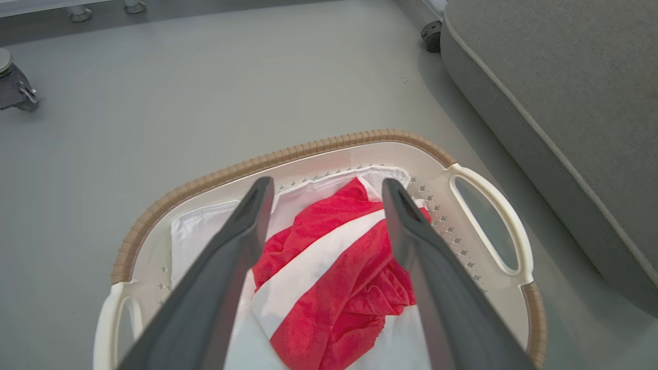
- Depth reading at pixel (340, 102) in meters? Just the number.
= 0.458
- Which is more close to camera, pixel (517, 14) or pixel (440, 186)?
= pixel (440, 186)
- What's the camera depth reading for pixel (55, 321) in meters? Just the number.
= 0.267
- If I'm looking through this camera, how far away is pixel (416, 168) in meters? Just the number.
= 0.282
